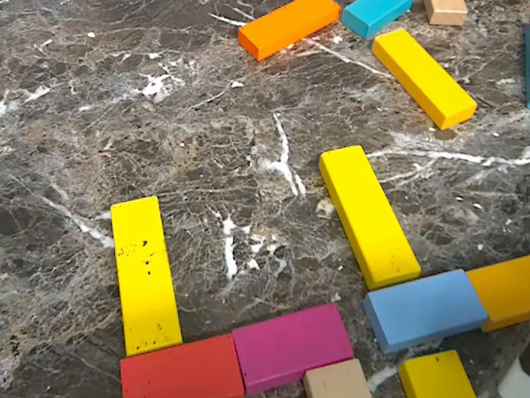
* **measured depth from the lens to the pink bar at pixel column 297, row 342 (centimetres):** 28.4
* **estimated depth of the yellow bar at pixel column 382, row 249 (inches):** 12.6
